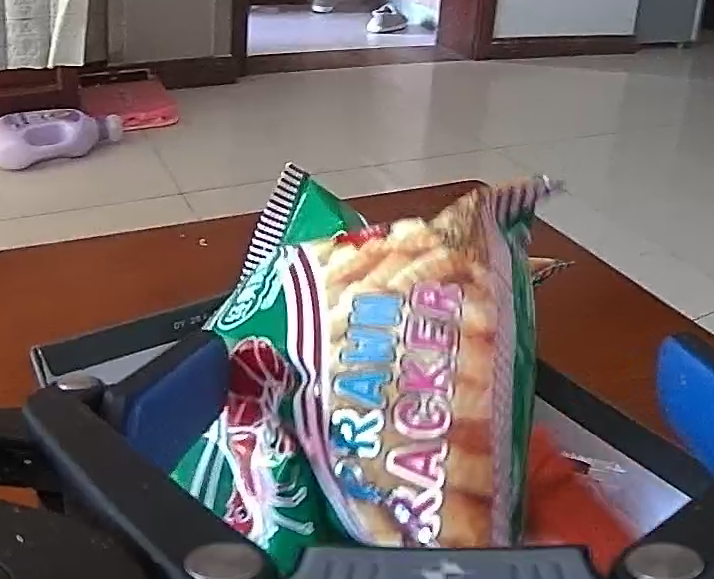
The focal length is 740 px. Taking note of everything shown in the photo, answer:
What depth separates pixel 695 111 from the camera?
235.1 centimetres

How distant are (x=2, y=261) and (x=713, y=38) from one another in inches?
160.94

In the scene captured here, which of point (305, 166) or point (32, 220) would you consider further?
point (305, 166)

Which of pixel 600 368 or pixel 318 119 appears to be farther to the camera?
pixel 318 119

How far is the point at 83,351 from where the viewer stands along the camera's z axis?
309mm

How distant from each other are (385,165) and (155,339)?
1496mm

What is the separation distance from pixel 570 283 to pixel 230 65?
2043mm

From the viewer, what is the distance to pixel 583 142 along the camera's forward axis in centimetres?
198.8

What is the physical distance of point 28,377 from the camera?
0.32 meters

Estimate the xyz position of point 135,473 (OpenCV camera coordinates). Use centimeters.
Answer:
(-2.8, 2.3, 8.8)

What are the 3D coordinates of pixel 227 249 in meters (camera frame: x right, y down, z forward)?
(-0.076, -0.022, 0.434)

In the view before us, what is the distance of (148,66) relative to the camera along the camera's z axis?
2.14 meters

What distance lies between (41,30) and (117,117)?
0.971ft

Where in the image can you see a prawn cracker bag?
[409, 391]

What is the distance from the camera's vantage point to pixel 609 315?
38.8cm

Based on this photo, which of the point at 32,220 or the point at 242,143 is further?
the point at 242,143

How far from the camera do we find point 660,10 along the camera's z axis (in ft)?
10.09

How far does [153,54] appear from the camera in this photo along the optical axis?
2.12m
